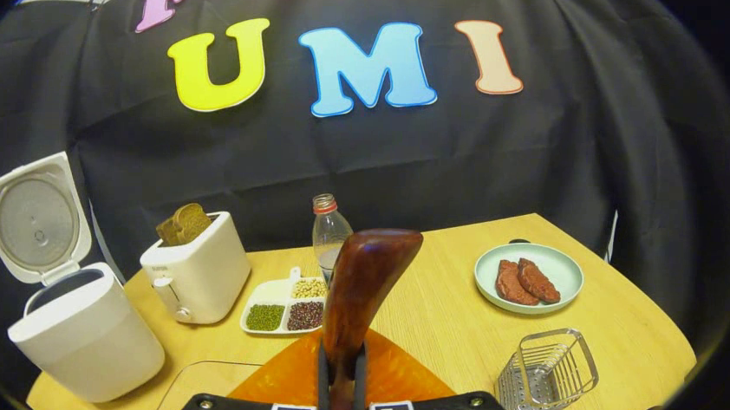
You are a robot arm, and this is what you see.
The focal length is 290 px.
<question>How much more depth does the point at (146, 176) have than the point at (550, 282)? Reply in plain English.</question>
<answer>The point at (146, 176) is 11.1 in farther back.</answer>
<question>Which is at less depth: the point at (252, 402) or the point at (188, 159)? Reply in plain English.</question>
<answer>Should be the point at (252, 402).</answer>
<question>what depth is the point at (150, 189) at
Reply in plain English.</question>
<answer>Roughly 26.9 in from the viewpoint.</answer>
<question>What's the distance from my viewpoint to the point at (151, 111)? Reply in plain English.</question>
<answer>24.0 in or so.</answer>
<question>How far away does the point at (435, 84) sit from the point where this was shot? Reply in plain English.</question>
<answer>27.4 in.</answer>
